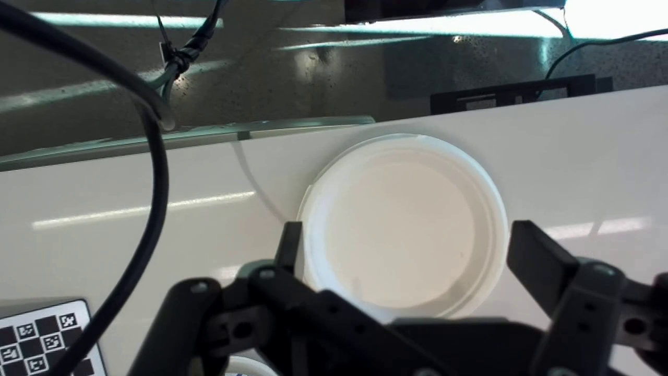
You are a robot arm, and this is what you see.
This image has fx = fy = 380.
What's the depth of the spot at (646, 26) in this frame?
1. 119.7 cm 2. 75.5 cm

1. 119.7 cm

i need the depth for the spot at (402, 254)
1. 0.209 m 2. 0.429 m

2. 0.429 m

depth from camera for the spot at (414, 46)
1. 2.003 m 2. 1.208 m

2. 1.208 m

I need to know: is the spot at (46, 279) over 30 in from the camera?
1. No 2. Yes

1. No

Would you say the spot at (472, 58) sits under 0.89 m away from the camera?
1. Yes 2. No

2. No

